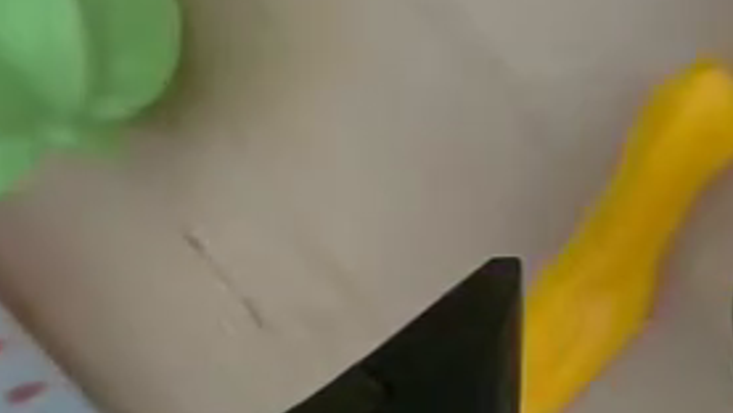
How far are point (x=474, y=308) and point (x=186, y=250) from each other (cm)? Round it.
9 cm
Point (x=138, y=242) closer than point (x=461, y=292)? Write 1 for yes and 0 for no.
0
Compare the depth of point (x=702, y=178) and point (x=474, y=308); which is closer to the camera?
point (x=474, y=308)
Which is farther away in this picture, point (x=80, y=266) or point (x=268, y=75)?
point (x=80, y=266)
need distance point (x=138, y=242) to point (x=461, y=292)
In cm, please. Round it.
9 cm
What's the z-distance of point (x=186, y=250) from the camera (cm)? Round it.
17 cm
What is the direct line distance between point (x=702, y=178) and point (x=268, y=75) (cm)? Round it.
8 cm
